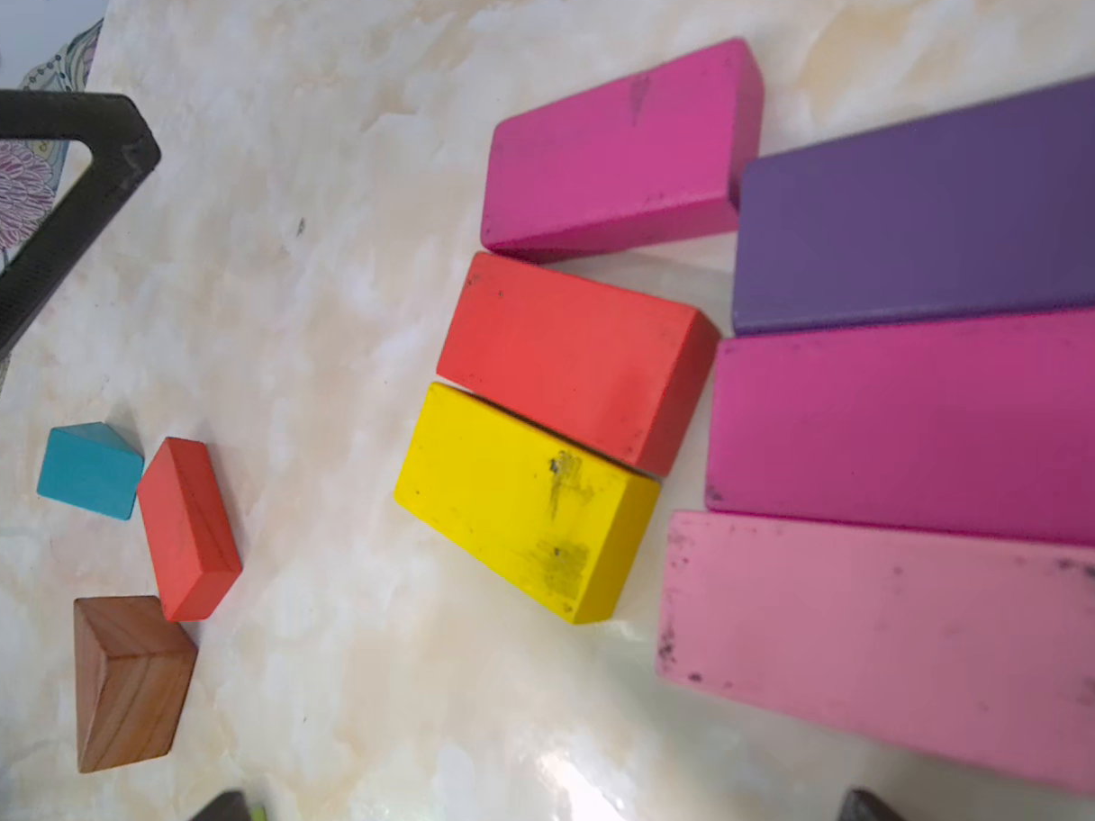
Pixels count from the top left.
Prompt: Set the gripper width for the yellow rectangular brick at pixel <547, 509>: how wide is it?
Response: 30 mm

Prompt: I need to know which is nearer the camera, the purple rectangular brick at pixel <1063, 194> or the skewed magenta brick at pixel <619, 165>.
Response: the purple rectangular brick

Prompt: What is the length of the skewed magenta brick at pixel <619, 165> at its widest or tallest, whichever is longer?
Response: 61 mm

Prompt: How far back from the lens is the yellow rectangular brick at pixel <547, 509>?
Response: 124 mm

